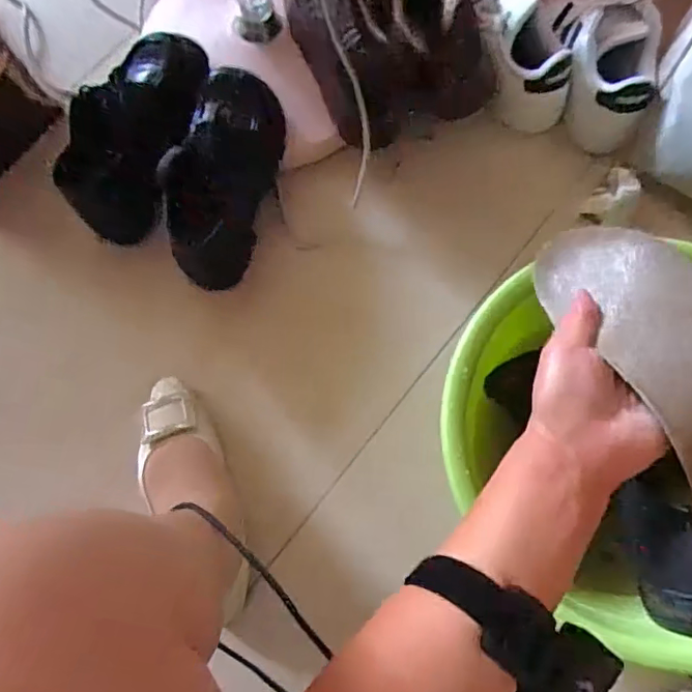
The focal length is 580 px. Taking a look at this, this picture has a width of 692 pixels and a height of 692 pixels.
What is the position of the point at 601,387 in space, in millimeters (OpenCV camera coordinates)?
(147, 24, 335)

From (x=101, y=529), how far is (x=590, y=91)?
701 mm

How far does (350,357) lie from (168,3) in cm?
52.8

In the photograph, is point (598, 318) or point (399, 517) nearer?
point (598, 318)

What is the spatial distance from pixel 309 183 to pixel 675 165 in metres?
0.415

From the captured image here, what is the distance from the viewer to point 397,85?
65.0 centimetres

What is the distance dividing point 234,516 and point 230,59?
553 millimetres

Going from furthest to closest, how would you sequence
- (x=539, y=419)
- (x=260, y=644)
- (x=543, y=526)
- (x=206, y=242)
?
(x=206, y=242), (x=260, y=644), (x=539, y=419), (x=543, y=526)

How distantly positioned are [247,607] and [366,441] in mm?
211

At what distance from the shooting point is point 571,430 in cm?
32.6

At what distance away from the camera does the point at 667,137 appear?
642 millimetres

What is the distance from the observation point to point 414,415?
2.112 feet

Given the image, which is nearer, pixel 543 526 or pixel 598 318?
pixel 543 526

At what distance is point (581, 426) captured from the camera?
0.327 metres

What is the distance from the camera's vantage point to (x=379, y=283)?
0.653m

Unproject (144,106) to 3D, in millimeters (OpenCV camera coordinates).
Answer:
(-238, -283, 686)

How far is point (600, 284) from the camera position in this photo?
38.5 cm

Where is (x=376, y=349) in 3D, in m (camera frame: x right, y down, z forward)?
(0.034, 0.004, 0.651)

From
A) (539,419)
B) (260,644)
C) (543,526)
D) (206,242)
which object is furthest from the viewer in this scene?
(206,242)

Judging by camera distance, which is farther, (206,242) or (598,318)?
(206,242)

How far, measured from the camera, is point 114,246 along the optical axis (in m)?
0.746

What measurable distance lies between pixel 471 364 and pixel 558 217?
29.9 cm

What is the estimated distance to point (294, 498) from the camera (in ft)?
2.021
